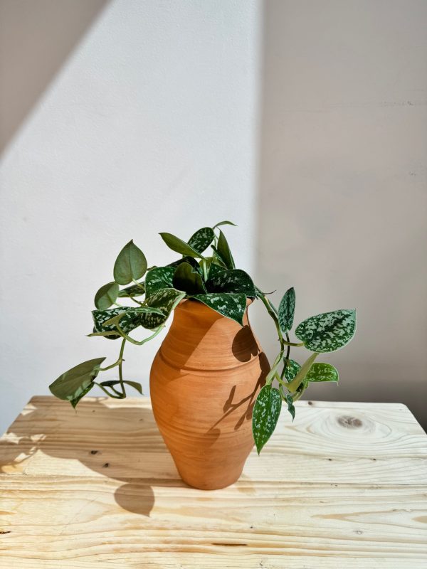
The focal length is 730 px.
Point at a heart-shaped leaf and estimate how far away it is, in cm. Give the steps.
Pixel: (265, 415)
Edges: (257, 453), (270, 385)
Size in pixels = sqrt((270 - 257)^2 + (453 - 385)^2) = 69 px
True size: about 7.6 cm
Distance = focal length * true size / size in pixels = 730 * 7.6 / 69 = 80.4 cm
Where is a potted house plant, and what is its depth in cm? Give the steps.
Pixel: (206, 353)
Edges: (114, 279), (293, 415)
Size in pixels = sqrt((293 - 114)^2 + (415 - 279)^2) = 225 px
True size: about 26.5 cm
Distance = focal length * true size / size in pixels = 730 * 26.5 / 225 = 86.0 cm
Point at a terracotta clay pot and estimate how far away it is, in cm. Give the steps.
Pixel: (207, 393)
Edges: (203, 304), (208, 488)
Size in pixels = sqrt((208 - 203)^2 + (488 - 304)^2) = 184 px
True size: about 21.9 cm
Distance = focal length * true size / size in pixels = 730 * 21.9 / 184 = 86.9 cm
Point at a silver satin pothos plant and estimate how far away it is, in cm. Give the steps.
Pixel: (220, 298)
Edges: (96, 302), (344, 345)
Size in pixels = sqrt((344 - 96)^2 + (345 - 302)^2) = 252 px
True size: about 29.3 cm
Distance = focal length * true size / size in pixels = 730 * 29.3 / 252 = 84.9 cm
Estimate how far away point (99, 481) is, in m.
0.94
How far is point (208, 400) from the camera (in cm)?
84.5
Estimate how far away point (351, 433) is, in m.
1.04
